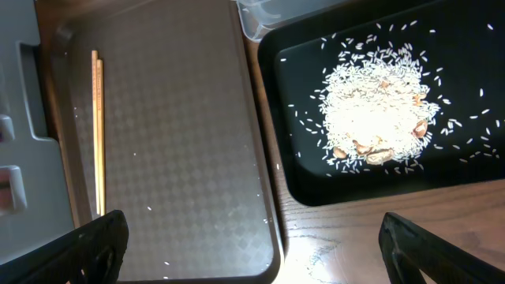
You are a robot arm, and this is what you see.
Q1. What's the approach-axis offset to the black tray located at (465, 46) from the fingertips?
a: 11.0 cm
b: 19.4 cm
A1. b

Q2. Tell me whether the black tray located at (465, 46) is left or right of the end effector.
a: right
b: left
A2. a

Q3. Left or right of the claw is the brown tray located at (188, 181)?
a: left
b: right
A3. a

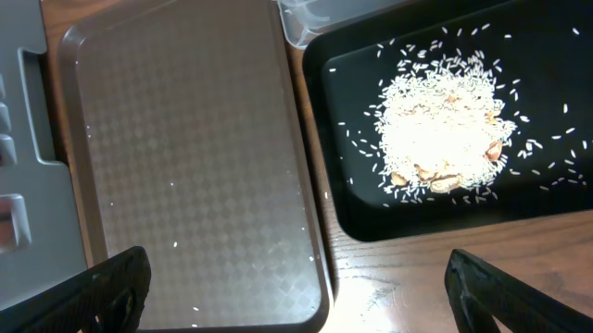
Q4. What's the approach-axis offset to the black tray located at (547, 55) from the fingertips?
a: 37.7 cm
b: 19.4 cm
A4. b

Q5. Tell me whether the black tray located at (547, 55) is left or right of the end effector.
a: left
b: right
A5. b

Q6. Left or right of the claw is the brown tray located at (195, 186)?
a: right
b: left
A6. b

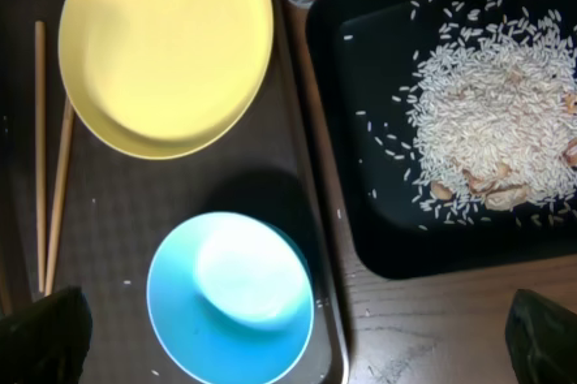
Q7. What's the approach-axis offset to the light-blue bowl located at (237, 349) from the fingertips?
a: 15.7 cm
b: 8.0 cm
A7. a

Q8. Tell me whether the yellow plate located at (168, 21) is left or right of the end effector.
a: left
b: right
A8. a

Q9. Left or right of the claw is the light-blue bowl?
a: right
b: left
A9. b

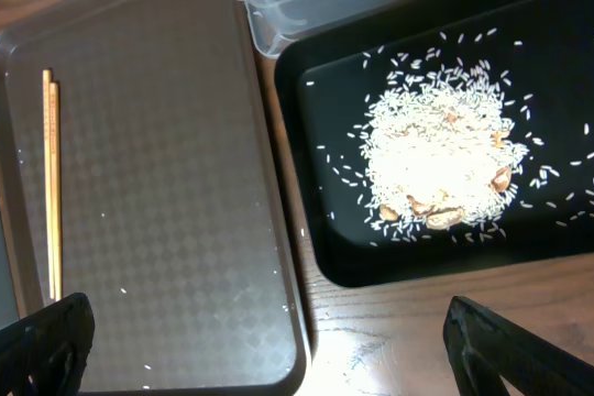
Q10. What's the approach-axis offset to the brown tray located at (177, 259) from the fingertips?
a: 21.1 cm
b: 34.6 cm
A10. a

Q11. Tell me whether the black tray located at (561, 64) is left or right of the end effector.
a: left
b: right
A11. b

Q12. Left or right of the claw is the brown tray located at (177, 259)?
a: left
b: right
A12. a

